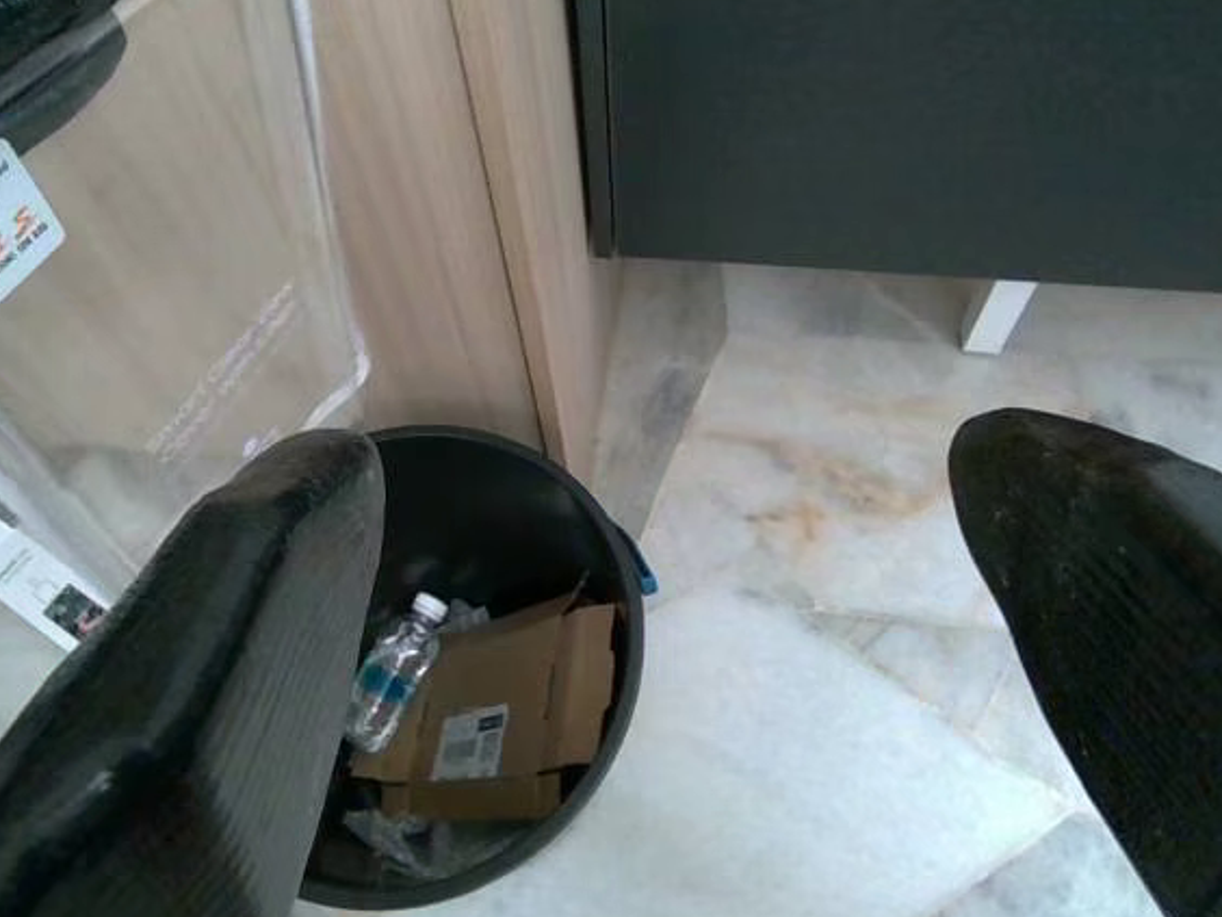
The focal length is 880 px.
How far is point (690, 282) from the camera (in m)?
0.985
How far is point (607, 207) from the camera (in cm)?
66.5
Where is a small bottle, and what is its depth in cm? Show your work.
Location: (397, 666)
Edge pixels: (352, 744), (435, 596)
Size in the image = √((435 - 352)² + (744 - 596)²) = 170 px
True size ≈ 13.3 cm
Distance from the camera = focal length × true size / size in the image = 880 × 13.3 / 170 = 68.8 cm
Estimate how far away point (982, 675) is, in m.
0.734
